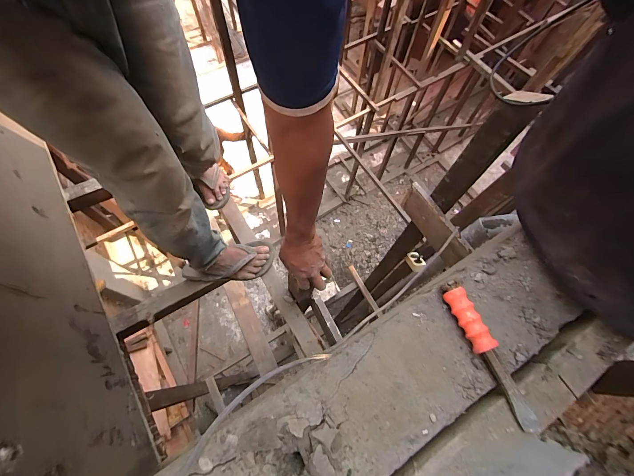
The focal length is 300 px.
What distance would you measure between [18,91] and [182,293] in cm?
60.9

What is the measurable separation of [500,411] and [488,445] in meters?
0.05

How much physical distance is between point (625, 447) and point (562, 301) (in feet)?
4.87

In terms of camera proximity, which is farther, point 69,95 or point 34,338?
point 34,338

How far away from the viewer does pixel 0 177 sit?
693 mm

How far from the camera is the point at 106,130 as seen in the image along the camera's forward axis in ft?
1.31

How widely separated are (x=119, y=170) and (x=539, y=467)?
7.119 ft

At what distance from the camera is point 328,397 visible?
0.40 metres

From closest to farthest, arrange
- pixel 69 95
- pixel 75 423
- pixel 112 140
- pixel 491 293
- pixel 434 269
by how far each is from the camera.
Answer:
pixel 69 95
pixel 112 140
pixel 491 293
pixel 75 423
pixel 434 269

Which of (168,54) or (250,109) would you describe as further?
(250,109)

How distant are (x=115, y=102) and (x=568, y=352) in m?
0.72

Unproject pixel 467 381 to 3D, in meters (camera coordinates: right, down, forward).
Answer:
(0.207, 0.196, 0.407)

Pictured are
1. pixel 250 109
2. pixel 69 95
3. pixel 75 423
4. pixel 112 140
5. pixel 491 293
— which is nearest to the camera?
pixel 69 95

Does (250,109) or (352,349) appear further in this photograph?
(250,109)

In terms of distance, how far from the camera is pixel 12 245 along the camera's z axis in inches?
23.55

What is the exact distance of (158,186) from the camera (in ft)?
1.55

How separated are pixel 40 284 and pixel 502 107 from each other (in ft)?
3.57

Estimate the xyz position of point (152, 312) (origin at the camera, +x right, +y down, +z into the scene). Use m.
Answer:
(-0.461, 0.210, 0.828)

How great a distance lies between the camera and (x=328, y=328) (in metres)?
0.84

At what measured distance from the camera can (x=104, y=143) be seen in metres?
0.41

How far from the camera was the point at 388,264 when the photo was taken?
1477mm

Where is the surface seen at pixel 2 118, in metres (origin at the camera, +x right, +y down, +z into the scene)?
(-0.857, -0.326, 0.805)

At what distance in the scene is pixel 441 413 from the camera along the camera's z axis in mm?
392
